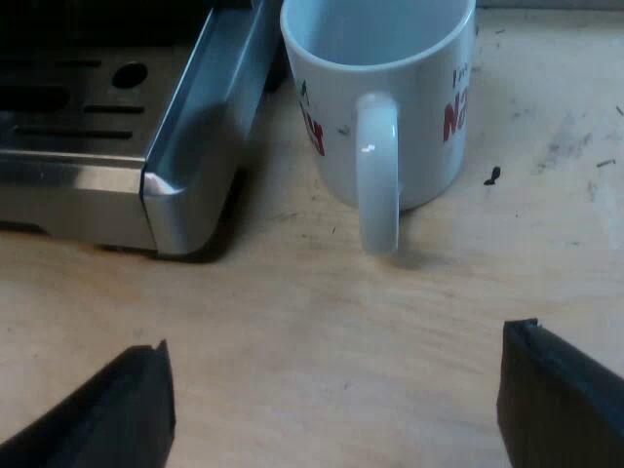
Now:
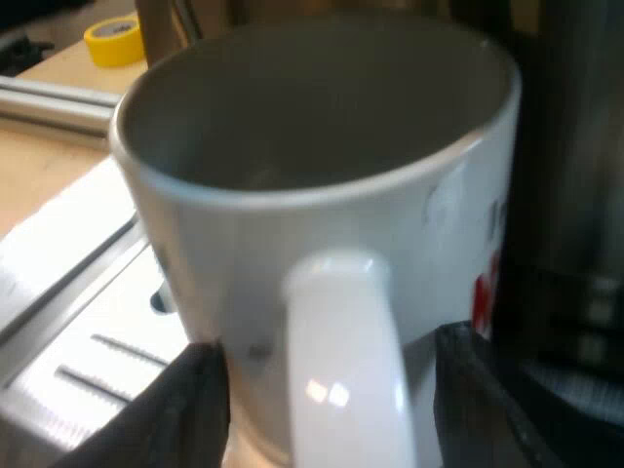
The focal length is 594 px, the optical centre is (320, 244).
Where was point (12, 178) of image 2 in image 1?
out of view
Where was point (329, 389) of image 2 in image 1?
moved
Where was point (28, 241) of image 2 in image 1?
out of view
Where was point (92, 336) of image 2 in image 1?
out of view
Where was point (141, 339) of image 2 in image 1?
out of view
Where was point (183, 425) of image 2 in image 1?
on the gripper
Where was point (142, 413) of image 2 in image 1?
on the gripper
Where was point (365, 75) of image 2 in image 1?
out of view
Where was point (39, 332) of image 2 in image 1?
out of view
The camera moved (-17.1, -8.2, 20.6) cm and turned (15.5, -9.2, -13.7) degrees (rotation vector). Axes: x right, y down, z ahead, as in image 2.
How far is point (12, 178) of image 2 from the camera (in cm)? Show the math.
In image 1: out of view, so can't triangulate
Estimated depth ≈ 41.5 cm
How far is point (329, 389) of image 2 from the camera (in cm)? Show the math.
In image 1: it moved, so can't triangulate
Estimated depth ≈ 8.9 cm
